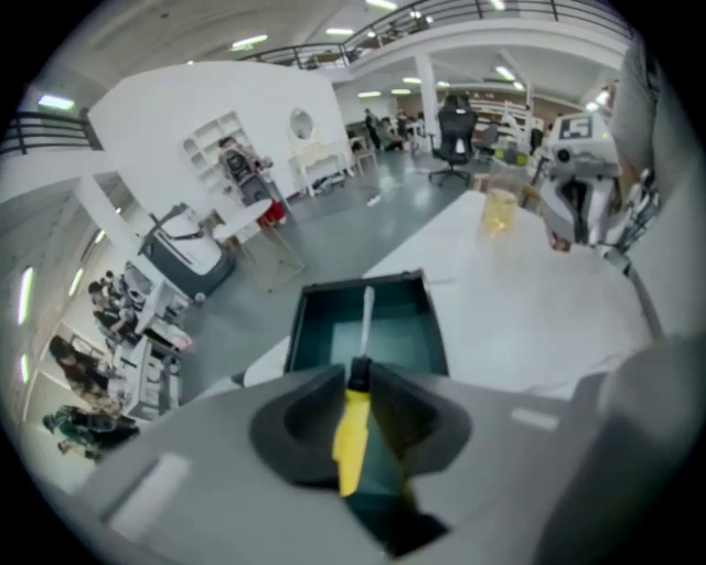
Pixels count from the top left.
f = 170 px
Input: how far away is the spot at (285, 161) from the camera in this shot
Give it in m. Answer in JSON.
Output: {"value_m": 2.40}
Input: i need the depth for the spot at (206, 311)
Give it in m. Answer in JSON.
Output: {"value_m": 1.56}
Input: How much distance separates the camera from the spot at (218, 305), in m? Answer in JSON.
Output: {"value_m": 1.56}
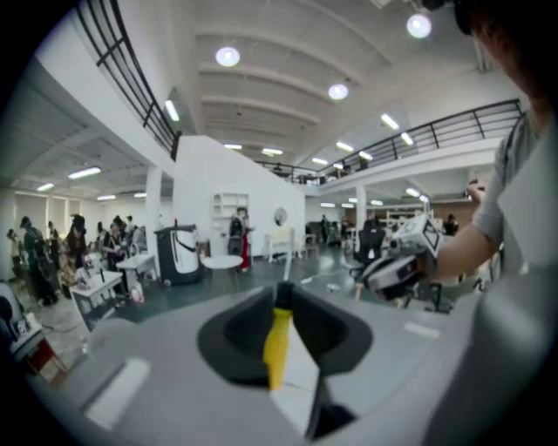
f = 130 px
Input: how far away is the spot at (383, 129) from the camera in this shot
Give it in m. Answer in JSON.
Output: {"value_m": 4.25}
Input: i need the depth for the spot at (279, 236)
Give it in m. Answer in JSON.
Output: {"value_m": 3.60}
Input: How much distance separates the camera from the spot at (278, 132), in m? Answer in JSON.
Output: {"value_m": 6.08}
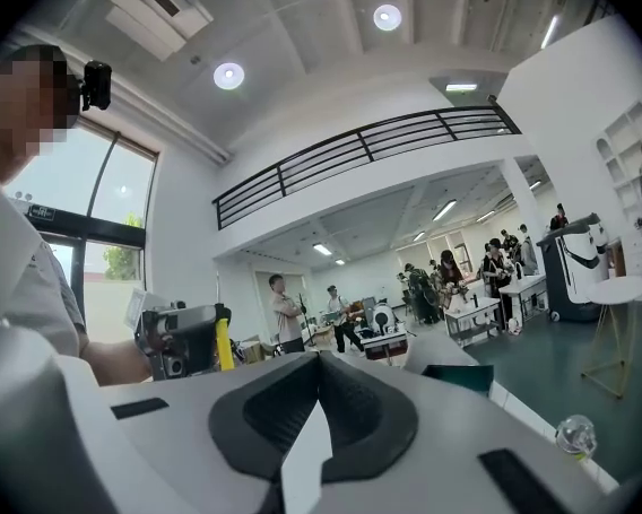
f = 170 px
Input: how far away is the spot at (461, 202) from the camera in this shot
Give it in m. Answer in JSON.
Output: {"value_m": 3.68}
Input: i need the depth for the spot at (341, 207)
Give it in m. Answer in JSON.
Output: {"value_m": 2.41}
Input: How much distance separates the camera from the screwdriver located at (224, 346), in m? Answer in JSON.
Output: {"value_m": 0.18}
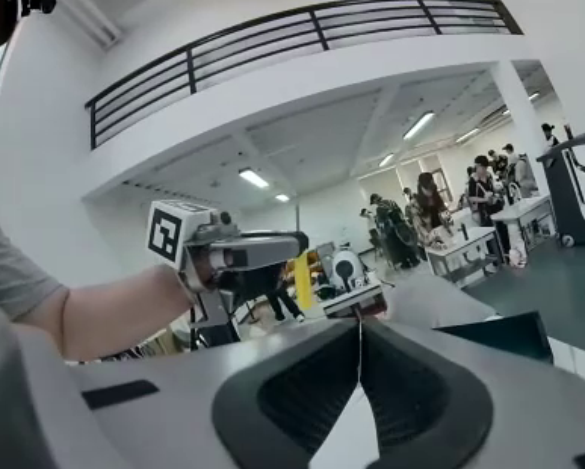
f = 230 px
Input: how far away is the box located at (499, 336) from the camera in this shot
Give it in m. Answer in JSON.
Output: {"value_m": 0.33}
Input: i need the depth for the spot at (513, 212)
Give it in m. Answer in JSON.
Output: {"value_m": 1.81}
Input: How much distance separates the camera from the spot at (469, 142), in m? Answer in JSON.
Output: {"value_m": 4.46}
